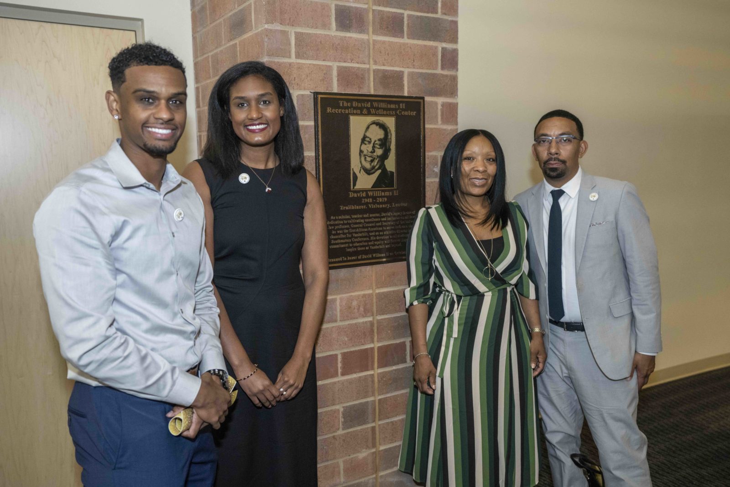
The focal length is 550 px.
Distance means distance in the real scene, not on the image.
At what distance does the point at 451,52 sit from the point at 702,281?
9.99 feet

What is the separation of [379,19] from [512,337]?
1624 millimetres

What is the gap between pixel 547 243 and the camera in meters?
2.59

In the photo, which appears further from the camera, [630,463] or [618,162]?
[618,162]

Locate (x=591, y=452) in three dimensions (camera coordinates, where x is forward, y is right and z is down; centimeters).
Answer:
(329, 134, 124)

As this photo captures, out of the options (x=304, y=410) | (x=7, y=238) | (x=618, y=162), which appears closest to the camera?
(x=304, y=410)

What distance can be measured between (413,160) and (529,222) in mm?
654

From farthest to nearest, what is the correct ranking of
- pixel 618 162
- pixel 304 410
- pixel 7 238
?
pixel 618 162 > pixel 7 238 > pixel 304 410

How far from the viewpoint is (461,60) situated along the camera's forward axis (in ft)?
10.2

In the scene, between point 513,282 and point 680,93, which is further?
point 680,93

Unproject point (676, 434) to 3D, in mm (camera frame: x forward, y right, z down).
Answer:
(3559, 2002, 1227)

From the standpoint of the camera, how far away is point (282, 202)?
218cm

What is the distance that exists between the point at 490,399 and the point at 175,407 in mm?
1416

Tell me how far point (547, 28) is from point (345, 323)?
7.44 feet

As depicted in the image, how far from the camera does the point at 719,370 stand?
15.2ft

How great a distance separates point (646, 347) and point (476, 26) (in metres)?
1.91

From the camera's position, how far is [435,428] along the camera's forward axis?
2.50 metres

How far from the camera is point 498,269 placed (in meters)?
2.49

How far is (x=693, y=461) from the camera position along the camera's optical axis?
323 cm

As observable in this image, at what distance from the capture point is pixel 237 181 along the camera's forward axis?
2.13m

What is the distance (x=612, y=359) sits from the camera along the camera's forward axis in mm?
2451

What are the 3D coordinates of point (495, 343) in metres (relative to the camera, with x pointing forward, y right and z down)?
(2.48, 0.58, 0.45)
